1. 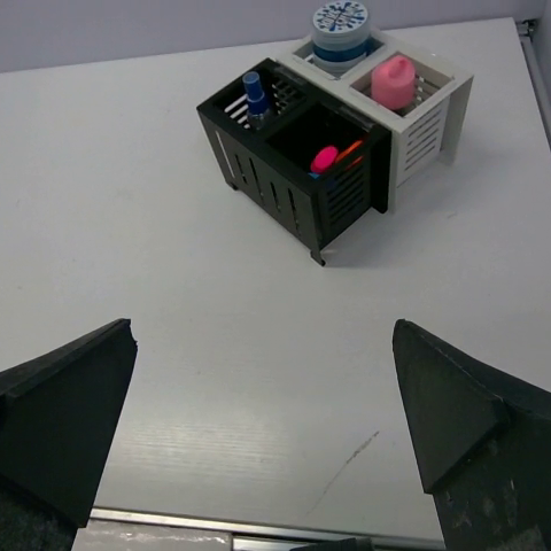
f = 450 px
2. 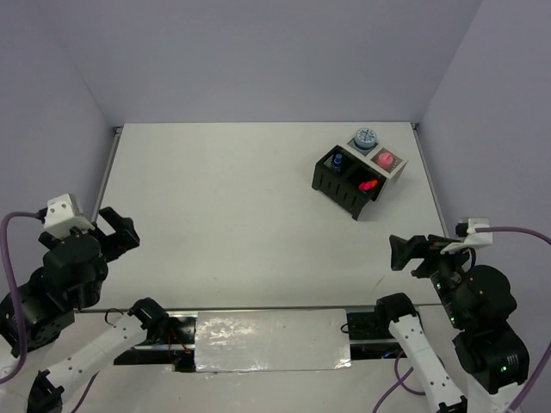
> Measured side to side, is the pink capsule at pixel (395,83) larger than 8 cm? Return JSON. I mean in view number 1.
{"answer": false}
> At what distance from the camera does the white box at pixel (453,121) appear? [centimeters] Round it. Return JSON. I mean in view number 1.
{"answer_cm": 49}
